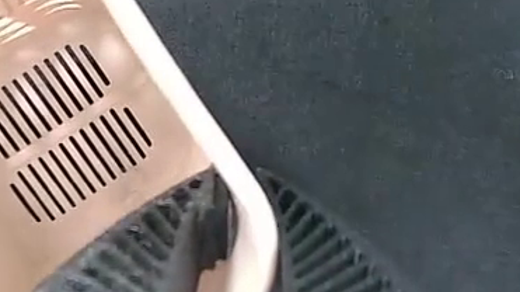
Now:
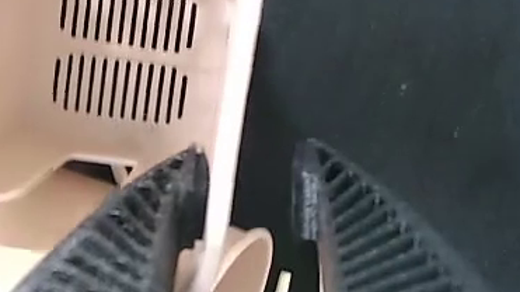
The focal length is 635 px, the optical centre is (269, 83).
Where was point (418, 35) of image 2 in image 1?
[299, 116]
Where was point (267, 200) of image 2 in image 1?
out of view
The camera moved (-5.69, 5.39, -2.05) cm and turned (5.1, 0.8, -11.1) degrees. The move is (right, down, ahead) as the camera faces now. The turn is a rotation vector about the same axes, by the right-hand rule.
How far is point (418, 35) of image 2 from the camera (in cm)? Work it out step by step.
Match in image 1: (299, 116)
Lens distortion: small
Corrected for the turn = (299, 116) rotated by (-5.1, -0.8, 11.1) degrees = (278, 177)
Parallax in y = 177 - 35 = 142 px
Pixels from centre = 177 - 83 = 94 px
Depth = (focal length · move down - pixels from centre · move ahead) / parallax = (635 · 5.39 - 94 · (-2.05)) / 142 = (3422.65 - (-192.7)) / 142 = 3615.35 / 142 = 25.5 cm
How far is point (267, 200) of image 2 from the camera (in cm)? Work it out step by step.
Match in image 1: out of view, so can't triangulate
Depth ≈ 24.4 cm
